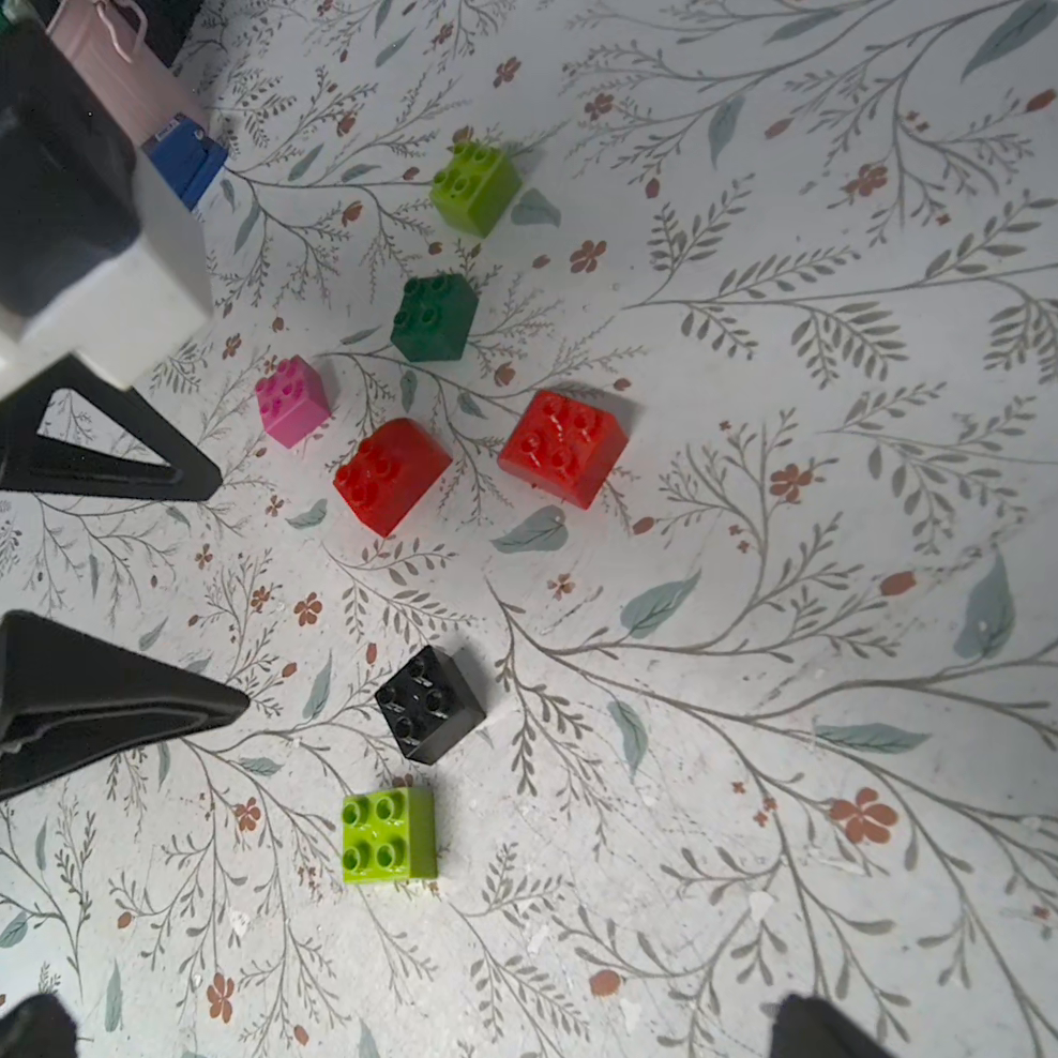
[request] Compared with the lime green brick near column 388, row 822, does the red lego brick near column 565, row 443 have more room between it and the photo's top edge?
A: yes B: no
[reply] B
[request] Quick one: tapping the red lego brick near column 565, row 443 to move it nearer the lime green brick near column 388, row 822. left or right side, as seen in the image?
A: left B: right
[reply] B
[request] If you nudge a selection box from the red lego brick near column 565, row 443 to the lime green brick near column 388, row 822 on this image using arrow keys, do you press right or left?
A: left B: right
[reply] A
